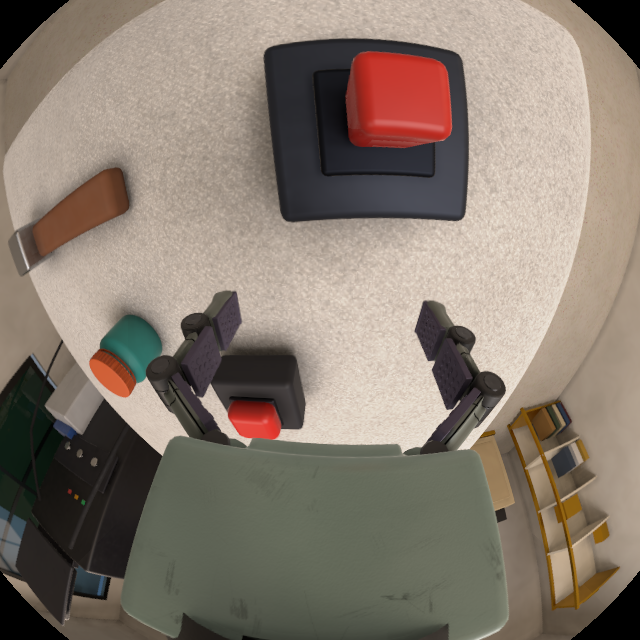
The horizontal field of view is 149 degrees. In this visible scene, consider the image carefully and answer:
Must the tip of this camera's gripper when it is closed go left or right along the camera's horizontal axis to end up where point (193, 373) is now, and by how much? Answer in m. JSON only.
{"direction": "left", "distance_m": 0.058}

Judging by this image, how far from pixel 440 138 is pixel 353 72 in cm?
3.9

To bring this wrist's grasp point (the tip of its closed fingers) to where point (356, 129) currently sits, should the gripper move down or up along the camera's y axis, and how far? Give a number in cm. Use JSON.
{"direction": "up", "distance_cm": 6.9}

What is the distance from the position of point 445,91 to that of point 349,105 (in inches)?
1.81

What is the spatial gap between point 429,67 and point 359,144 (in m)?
0.057

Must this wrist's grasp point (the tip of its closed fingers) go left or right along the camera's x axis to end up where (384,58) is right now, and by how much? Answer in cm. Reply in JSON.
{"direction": "right", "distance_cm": 1.6}

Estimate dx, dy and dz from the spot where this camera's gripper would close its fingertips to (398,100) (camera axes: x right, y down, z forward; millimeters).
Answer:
(21, -68, -84)

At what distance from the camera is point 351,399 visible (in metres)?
0.347

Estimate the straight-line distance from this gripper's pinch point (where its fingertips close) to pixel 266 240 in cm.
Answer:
11.7

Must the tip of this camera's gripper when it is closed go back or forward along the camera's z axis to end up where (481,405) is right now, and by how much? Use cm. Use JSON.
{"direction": "back", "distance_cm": 6.2}

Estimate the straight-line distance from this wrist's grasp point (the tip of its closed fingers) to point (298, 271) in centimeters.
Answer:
10.6

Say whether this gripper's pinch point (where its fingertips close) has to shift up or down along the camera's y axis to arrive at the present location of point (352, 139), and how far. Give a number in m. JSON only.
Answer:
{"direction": "up", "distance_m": 0.083}

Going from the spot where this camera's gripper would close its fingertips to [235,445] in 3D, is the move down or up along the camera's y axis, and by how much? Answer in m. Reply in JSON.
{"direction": "down", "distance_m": 0.041}

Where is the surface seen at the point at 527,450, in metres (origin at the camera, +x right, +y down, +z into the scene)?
(2.140, 1.346, 1.621)

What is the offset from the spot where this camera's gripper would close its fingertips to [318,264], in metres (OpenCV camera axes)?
(-0.007, -0.047, 0.089)

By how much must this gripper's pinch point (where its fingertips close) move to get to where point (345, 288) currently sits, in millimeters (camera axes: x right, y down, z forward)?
(20, -26, 103)

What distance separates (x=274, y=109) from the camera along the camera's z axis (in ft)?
0.348

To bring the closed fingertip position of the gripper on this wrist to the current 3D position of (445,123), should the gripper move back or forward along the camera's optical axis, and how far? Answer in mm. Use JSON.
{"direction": "back", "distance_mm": 82}

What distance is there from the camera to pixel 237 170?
17.8 centimetres

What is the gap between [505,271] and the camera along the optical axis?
21.5cm
